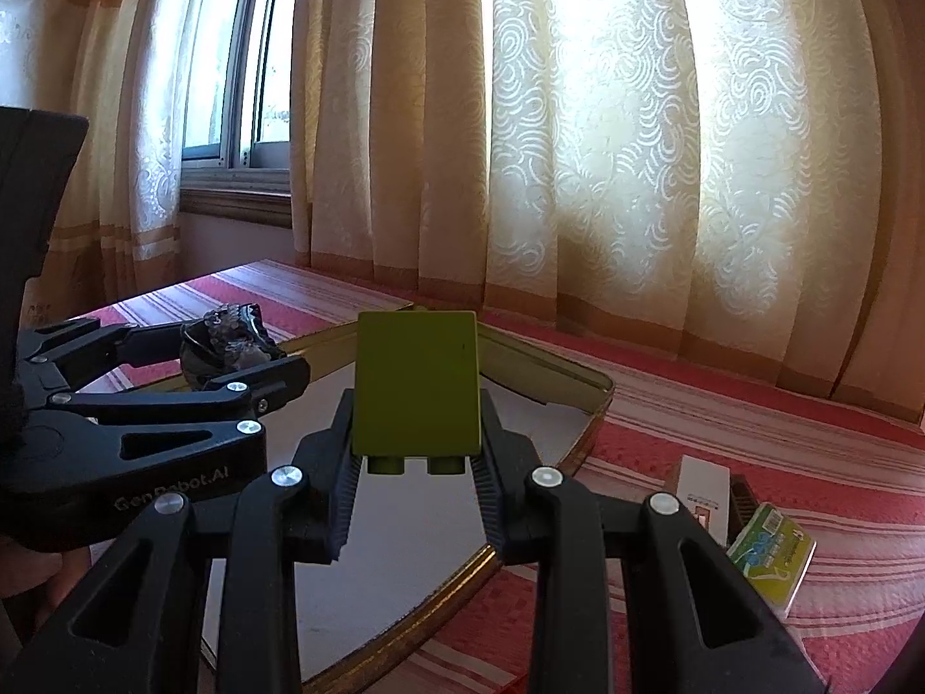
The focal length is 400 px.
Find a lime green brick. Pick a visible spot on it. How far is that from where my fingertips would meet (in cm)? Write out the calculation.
Where the fingertips would meet: at (416, 408), depth ≈ 12.9 cm
Lime green brick: at (416, 373), depth ≈ 9.6 cm
Ahead = object depth - fingertip depth = 9.6 - 12.9 = -3.3 cm
Right of the fingertips ≈ 0.0 cm
Down from the fingertips ≈ -1.8 cm
Distance = √(ahead² + right² + down²) = √((-3.3)² + 0.0² + (-1.8)²) = 3.8 cm
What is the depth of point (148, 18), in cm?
56.9
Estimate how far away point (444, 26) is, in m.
0.390
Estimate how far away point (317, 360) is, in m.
0.300
